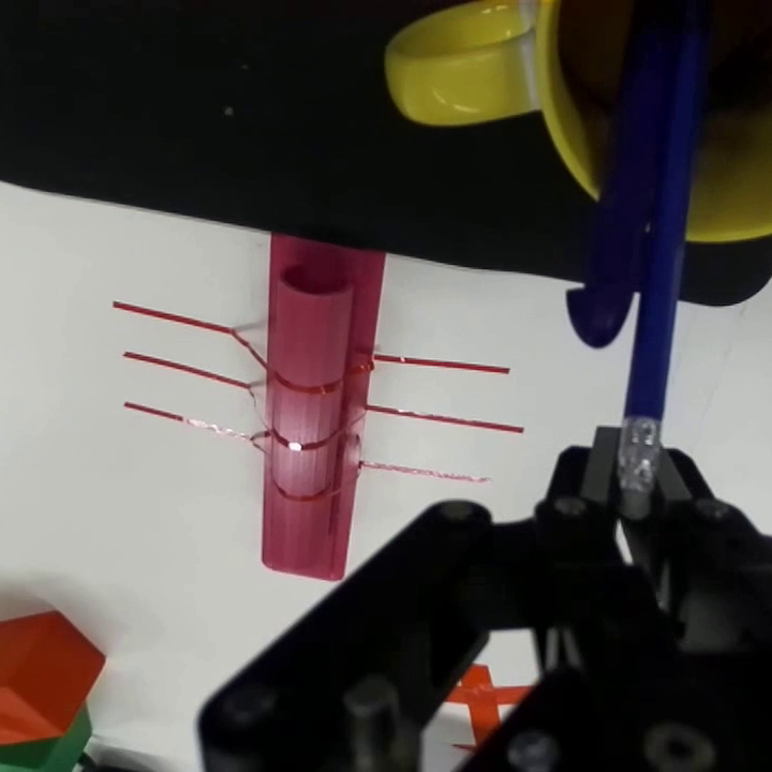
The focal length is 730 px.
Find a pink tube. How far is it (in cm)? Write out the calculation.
Pixel: (311, 418)
Edges: (265, 403), (364, 414)
Size in pixels = sqrt((364 - 265)**2 + (414 - 403)**2) = 100 px
True size ~ 4.3 cm
Distance = focal length * true size / size in pixels = 730 * 4.3 / 100 = 31.4 cm
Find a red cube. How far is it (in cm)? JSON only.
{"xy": [28, 669], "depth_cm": 40.2}
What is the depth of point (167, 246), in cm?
28.7
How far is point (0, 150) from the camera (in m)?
0.267
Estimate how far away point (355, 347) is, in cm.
30.1
